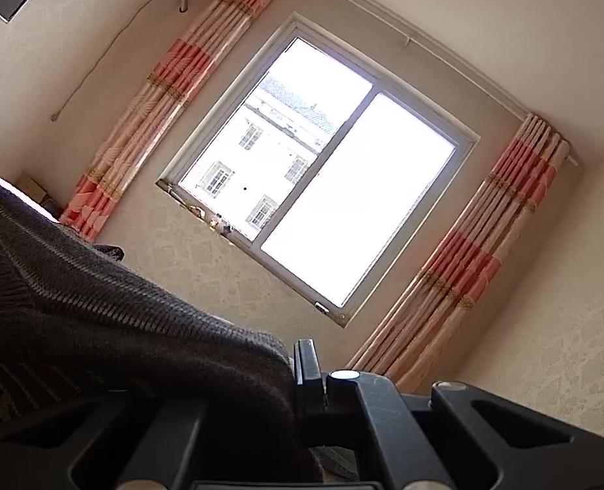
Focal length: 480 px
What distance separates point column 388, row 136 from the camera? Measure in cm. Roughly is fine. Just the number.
290
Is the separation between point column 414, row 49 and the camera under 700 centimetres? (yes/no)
Yes
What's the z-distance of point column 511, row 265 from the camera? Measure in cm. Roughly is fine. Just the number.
263
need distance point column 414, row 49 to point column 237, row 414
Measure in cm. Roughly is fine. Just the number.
310
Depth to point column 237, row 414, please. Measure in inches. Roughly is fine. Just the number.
4
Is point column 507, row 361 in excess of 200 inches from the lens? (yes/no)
No
